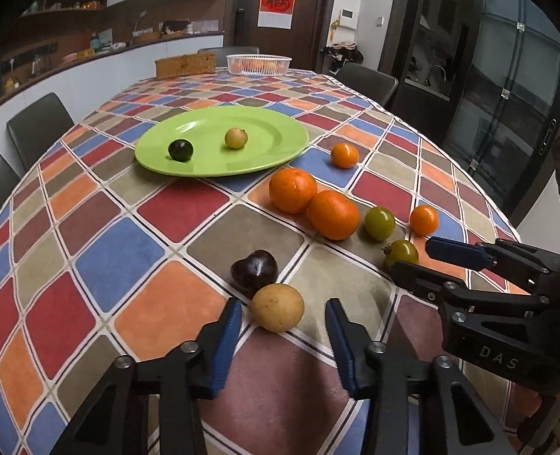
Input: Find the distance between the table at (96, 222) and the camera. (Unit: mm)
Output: 171
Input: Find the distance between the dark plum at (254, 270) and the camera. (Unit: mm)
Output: 131
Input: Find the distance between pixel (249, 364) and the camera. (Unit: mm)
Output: 111
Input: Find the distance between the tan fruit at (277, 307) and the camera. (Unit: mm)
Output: 115
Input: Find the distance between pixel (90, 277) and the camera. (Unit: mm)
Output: 132
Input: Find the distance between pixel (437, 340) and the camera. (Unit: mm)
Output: 124
